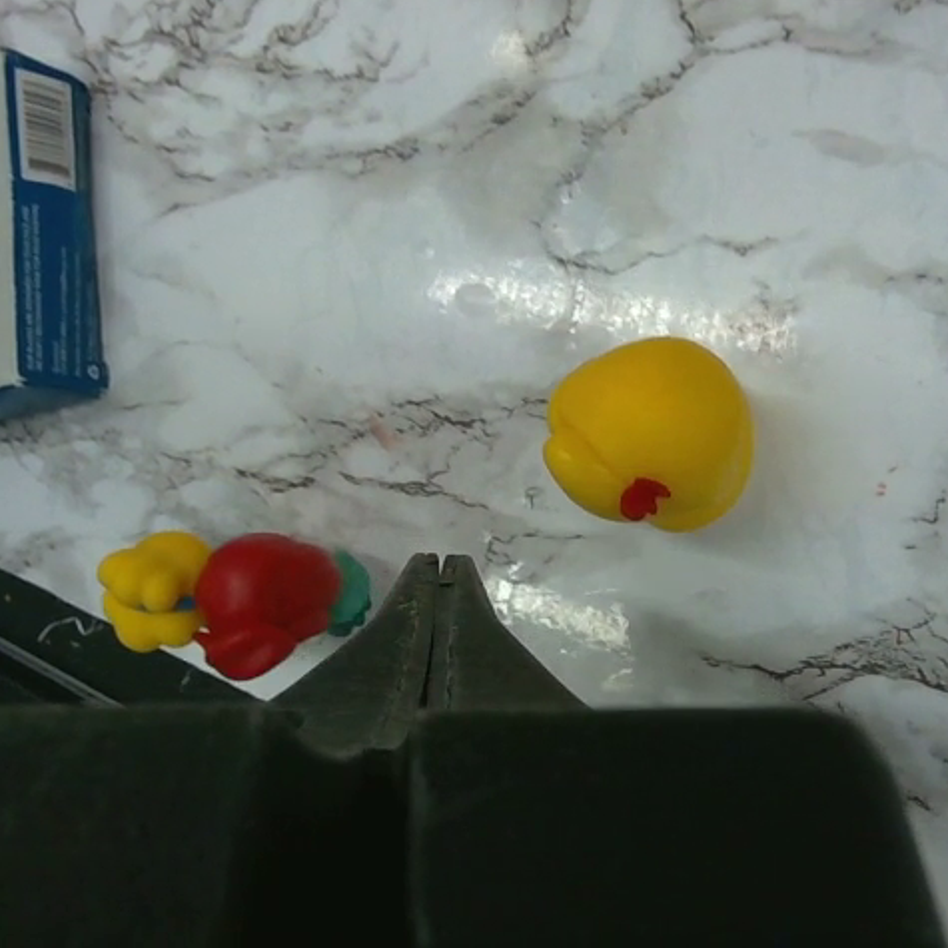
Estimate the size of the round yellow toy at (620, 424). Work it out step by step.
Real span ≈ 4.0 cm
Opposite edges: (548, 411), (750, 449)
Apparent span = √((750 − 548)² + (449 − 411)²) = 206 px
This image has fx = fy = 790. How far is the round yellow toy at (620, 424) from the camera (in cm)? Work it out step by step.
Distance from the camera = focal length × real span ÷ apparent span = 790 × 4.0 ÷ 206 = 15.3 cm
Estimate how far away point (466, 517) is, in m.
0.215
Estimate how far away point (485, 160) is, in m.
0.212
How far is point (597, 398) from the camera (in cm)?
14.6
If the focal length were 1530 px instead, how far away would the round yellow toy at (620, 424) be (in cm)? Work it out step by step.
Distance from the camera = focal length × real span ÷ apparent span = 1530 × 4.0 ÷ 206 = 29.7 cm
